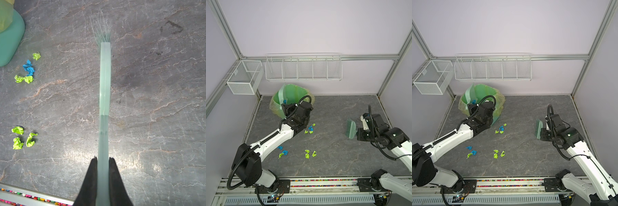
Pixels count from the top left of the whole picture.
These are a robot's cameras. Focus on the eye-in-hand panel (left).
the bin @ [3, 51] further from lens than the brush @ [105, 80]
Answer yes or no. yes
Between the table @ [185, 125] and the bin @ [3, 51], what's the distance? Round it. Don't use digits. fifty-two centimetres
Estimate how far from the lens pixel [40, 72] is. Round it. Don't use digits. thirty-five centimetres
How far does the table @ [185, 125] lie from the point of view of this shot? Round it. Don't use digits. twenty-six centimetres
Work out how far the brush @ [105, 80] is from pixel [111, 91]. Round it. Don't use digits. nineteen centimetres
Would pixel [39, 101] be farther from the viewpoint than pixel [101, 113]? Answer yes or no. yes
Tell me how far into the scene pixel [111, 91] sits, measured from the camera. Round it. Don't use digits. thirty centimetres
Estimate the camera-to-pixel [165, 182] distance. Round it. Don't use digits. twenty-six centimetres
